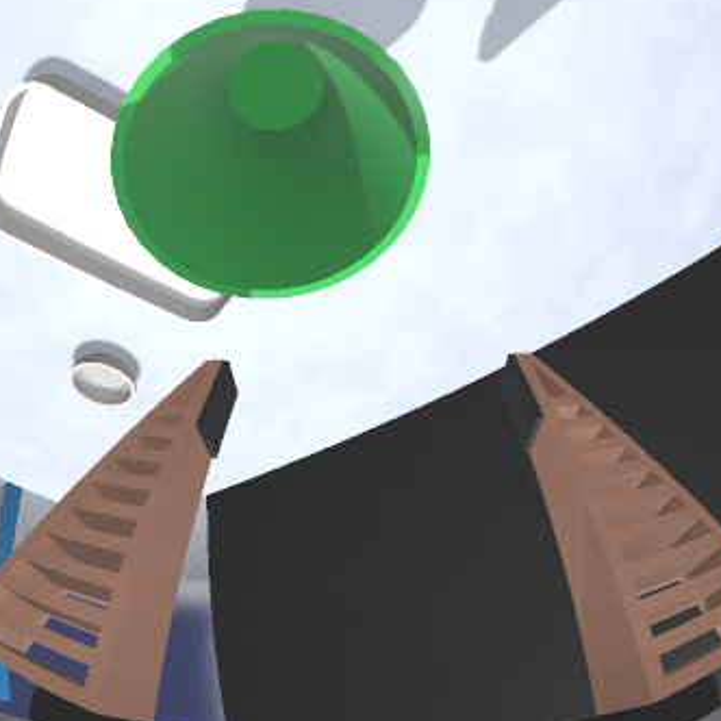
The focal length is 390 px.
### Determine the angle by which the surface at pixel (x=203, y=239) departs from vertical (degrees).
6

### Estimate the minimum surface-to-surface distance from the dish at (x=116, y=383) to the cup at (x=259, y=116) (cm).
18

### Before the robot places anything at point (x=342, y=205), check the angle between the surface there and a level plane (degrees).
84

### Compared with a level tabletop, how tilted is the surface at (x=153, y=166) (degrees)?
84

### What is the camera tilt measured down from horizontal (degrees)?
38

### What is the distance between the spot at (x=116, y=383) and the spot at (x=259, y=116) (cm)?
23

